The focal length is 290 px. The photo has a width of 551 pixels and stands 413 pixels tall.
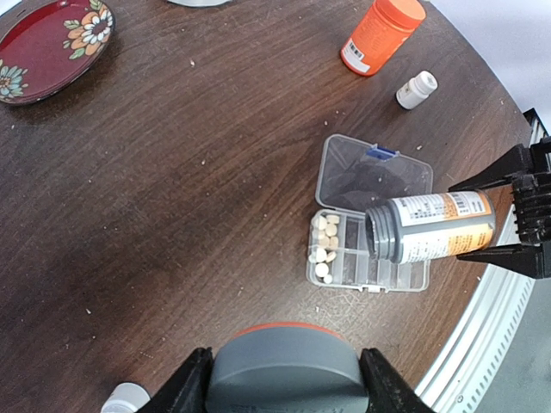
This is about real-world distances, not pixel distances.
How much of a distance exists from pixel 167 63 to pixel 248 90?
90mm

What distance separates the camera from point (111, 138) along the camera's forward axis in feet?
0.73

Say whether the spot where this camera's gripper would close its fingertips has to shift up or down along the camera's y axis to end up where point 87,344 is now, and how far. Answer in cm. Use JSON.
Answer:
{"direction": "down", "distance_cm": 5.3}

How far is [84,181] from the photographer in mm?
209

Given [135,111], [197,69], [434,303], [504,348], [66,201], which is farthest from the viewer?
[504,348]

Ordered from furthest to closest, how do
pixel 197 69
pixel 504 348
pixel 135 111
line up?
pixel 504 348 > pixel 197 69 > pixel 135 111

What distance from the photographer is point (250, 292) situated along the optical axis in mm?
232

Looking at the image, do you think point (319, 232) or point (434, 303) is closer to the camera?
point (319, 232)

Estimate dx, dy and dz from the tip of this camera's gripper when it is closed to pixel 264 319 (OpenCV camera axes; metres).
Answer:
(-0.017, 0.034, 0.137)

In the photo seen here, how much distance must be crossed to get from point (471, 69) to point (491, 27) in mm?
157

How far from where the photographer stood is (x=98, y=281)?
19.8 centimetres

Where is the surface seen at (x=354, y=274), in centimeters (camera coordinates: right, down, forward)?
(6.3, 5.3, 24.9)

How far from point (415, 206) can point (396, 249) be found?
0.115 feet

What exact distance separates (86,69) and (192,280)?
223mm

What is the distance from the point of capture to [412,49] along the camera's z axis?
1.196 feet

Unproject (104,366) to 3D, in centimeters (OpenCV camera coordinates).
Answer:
(-14.6, 12.3, 18.4)

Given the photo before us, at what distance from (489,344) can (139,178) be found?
1.481 feet

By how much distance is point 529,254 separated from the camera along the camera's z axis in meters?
0.16

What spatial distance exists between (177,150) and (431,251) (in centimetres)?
22.3

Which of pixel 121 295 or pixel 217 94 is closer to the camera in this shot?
pixel 121 295

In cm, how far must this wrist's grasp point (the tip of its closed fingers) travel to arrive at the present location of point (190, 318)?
14.5

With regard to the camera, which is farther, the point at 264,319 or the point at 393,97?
the point at 393,97

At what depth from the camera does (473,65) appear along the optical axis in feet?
1.37

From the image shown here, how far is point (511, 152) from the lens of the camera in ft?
0.54

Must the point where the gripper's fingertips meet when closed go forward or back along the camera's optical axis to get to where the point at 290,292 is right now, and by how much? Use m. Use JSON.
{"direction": "forward", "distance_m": 0.147}

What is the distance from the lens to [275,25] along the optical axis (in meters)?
0.30

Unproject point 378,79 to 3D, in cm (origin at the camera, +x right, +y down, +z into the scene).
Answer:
(11.9, -17.0, 32.4)
